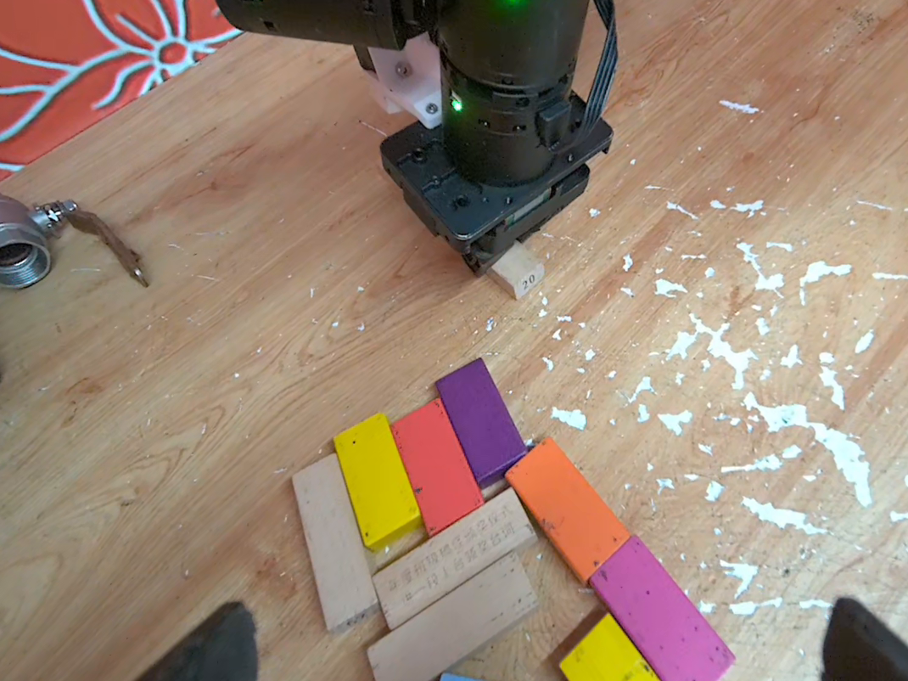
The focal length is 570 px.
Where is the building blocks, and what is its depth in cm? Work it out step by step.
Location: (480, 563)
Edge pixels: (379, 603), (525, 512)
Size in pixels = √((525 - 379)² + (603 - 512)²) = 172 px
True size ≈ 7.7 cm
Distance = focal length · true size / size in pixels = 570 · 7.7 / 172 = 25.5 cm
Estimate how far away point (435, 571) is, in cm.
26.6
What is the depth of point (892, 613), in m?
0.25
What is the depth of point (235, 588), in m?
0.28
